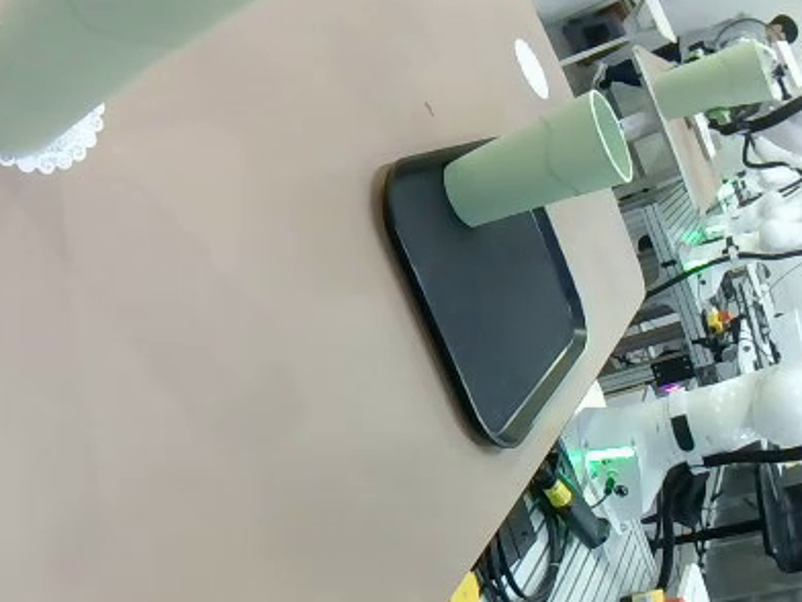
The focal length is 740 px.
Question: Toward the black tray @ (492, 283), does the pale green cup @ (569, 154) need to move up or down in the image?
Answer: Down

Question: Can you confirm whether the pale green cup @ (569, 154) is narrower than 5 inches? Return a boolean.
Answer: True

